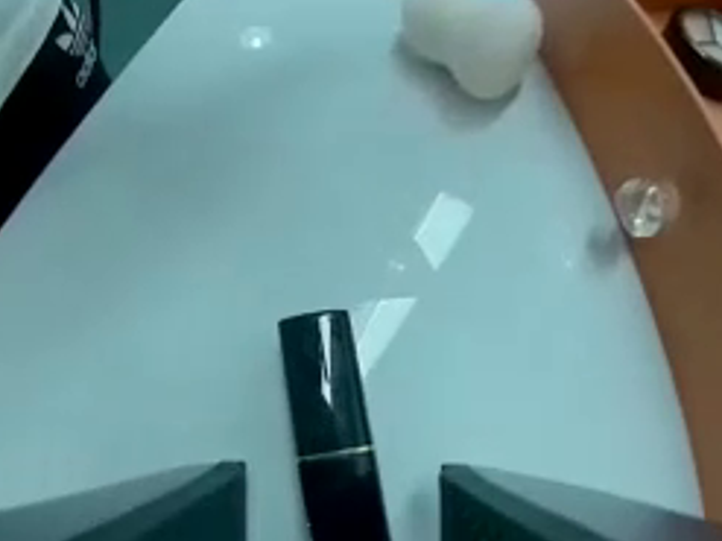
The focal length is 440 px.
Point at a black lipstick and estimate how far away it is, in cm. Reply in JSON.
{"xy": [331, 483], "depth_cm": 10.9}
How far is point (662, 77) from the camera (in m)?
0.12
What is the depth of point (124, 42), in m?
1.21
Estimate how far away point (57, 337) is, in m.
0.14
